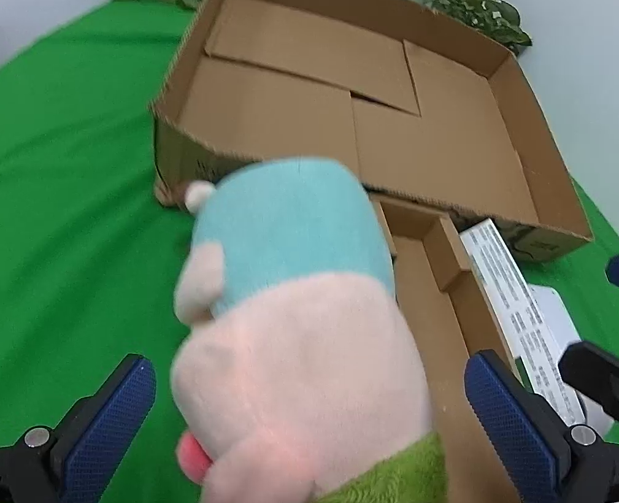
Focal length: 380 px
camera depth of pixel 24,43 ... 109.0 cm
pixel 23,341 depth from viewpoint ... 20.3 cm
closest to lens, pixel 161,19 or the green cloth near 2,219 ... The green cloth near 2,219
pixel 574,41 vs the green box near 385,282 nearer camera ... Not in frame
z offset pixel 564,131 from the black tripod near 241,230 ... Not visible
